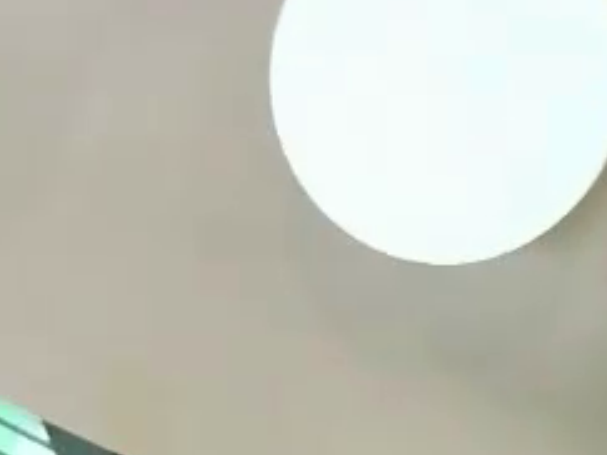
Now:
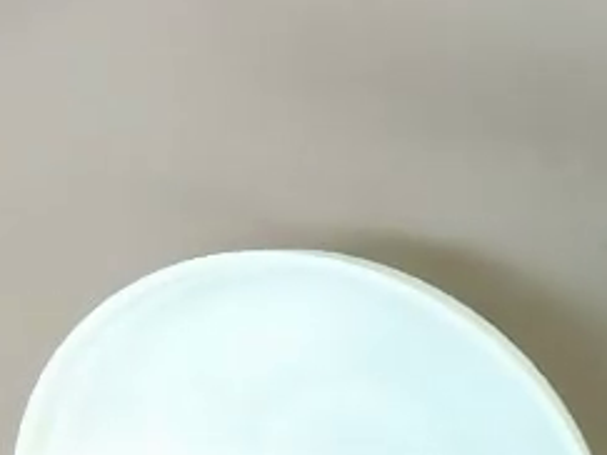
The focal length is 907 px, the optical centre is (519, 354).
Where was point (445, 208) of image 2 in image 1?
out of view
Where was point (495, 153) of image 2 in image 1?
out of view
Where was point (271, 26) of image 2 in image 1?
out of view
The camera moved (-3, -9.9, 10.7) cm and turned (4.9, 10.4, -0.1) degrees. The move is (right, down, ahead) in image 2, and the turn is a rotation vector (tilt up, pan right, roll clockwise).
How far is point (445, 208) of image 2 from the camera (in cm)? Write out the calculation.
Same point in image 1: out of view, so can't triangulate
Depth ≈ 18.2 cm
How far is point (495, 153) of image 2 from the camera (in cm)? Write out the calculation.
Same point in image 1: out of view, so can't triangulate
Depth ≈ 17.9 cm
